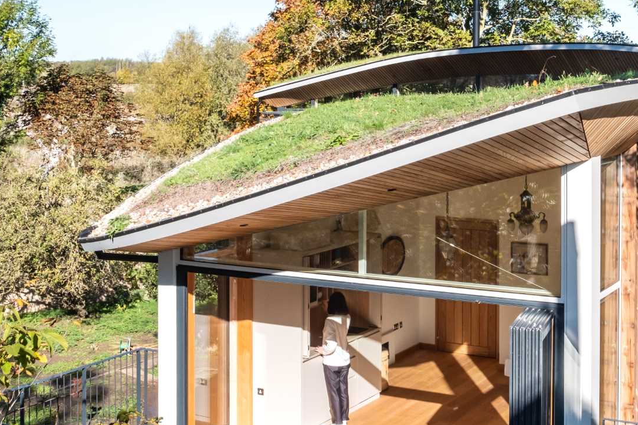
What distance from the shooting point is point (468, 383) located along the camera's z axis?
39.9 feet

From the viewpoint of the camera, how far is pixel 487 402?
36.7ft

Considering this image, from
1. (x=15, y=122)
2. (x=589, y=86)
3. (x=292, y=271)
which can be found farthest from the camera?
(x=15, y=122)

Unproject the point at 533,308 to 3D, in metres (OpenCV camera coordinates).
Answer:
(1.82, 0.81, 6.58)

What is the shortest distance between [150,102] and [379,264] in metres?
36.8

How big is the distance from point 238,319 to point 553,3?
20.1 meters

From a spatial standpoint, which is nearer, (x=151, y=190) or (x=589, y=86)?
(x=589, y=86)

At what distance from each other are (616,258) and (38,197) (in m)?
14.5

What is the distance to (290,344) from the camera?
9810mm

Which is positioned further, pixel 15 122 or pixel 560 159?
pixel 15 122

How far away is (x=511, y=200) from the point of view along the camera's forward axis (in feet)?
22.3

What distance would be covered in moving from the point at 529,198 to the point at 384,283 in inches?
63.4

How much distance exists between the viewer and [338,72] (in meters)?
14.0

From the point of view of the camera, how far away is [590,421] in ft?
21.3

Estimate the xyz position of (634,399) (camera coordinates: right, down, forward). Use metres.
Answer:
(2.95, 1.74, 7.21)

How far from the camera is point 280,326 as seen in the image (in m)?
9.86

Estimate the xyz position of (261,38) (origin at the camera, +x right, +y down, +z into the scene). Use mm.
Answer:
(-2139, -6536, 29497)

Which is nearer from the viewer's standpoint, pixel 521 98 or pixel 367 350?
pixel 521 98

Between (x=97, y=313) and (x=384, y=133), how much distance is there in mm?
14442

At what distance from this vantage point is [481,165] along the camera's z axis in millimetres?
6306

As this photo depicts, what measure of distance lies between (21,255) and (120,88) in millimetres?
15861

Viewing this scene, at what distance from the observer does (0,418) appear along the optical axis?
14.1 ft

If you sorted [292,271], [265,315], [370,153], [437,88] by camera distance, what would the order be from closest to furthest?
1. [370,153]
2. [292,271]
3. [265,315]
4. [437,88]
